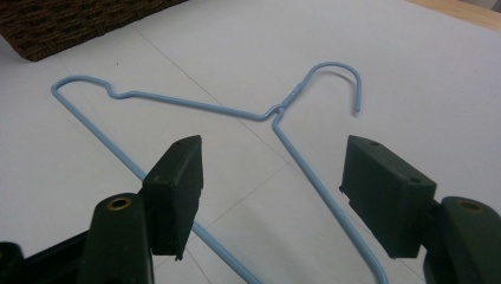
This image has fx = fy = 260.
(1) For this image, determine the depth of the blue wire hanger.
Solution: About 22.8 centimeters
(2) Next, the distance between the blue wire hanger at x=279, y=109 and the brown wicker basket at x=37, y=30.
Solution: About 27.3 centimeters
